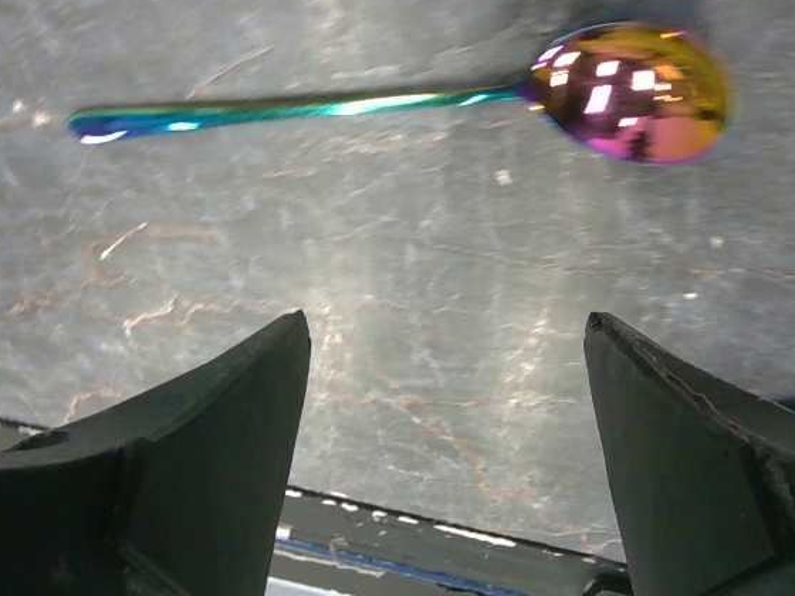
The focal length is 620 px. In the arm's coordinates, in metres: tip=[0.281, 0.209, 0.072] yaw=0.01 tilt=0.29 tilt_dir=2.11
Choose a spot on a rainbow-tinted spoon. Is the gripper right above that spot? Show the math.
Rainbow-tinted spoon: pixel (625, 81)
Going straight down, the gripper lands at: (478, 189)
Error right in the picture ≈ 0.038 m
Error up in the picture ≈ 0.049 m
Picture right, in the arm's axes = (cos(yaw), sin(yaw)) = (cos(0.01), sin(0.01)) = (1.000, 0.010)
Picture up, in the arm's axes = (-sin(yaw), cos(yaw)) = (-0.010, 1.000)
Move = error right * picture right + error up * picture up = 0.038 * (1.000, 0.010) + 0.049 * (-0.010, 1.000) = (0.038, 0.049) m
New position = tip + move = (0.281, 0.209) + (0.038, 0.049) = (0.319, 0.258) m
Distance to move = sqrt(0.038^2 + 0.049^2) = 0.062 m
Lined up (within 0.02 m)? 0.062 >= 0.02, so no
